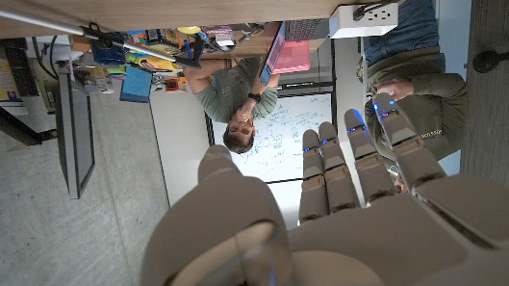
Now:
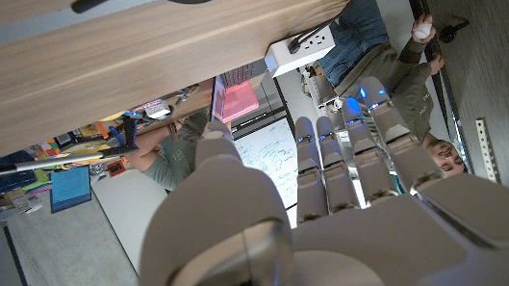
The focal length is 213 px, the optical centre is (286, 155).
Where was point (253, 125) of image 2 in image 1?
[298, 90]
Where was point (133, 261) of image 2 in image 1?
[164, 168]
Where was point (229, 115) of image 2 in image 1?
[280, 68]
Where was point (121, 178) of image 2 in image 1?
[173, 95]
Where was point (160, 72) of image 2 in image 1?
[243, 0]
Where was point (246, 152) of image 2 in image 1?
[283, 112]
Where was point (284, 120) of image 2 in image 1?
[327, 96]
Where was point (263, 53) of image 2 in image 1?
[329, 12]
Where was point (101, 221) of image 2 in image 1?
[149, 125]
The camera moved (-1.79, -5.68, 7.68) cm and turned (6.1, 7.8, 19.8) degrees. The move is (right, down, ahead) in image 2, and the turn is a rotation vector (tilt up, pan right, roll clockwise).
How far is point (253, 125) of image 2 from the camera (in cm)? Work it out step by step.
In image 1: (298, 90)
Lens distortion: small, but non-square pixels can throw off triangulation
Depth by eye: about 208.9 cm
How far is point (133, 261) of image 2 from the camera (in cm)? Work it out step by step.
In image 1: (164, 168)
Lens distortion: small, but non-square pixels can throw off triangulation
Depth by eye: about 203.6 cm
